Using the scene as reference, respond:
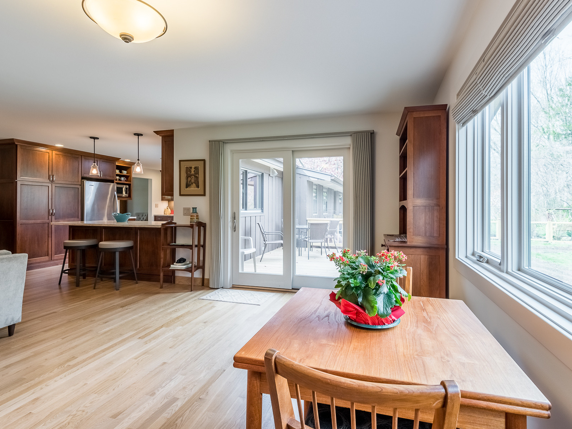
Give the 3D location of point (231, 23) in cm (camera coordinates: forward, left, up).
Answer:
(215, 36, 128)

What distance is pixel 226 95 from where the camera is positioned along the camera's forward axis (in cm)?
352

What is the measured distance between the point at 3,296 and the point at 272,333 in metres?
2.93

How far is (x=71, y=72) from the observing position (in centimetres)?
291

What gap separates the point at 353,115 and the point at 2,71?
3658 millimetres

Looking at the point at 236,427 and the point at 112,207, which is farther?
the point at 112,207

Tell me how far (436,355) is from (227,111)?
3.74 m

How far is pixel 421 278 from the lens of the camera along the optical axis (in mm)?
2780

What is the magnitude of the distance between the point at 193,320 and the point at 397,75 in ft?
10.4

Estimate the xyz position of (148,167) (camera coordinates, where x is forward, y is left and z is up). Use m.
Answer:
(9.60, 4.09, 1.41)

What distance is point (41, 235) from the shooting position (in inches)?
251

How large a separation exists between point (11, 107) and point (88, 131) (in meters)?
1.21

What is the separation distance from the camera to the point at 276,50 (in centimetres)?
250

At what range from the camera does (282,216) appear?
4597mm

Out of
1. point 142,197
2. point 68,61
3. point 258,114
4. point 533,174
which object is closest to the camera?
point 533,174

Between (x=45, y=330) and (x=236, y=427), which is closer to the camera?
(x=236, y=427)

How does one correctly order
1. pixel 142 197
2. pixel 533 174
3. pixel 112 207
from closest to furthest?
1. pixel 533 174
2. pixel 112 207
3. pixel 142 197

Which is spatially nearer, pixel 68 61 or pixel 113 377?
pixel 113 377

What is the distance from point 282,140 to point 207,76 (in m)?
1.64

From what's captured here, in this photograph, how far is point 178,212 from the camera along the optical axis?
200 inches

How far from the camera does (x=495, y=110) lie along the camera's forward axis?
73.0 inches

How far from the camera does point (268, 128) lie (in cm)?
457

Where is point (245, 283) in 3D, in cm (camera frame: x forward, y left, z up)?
(487, 61, -105)
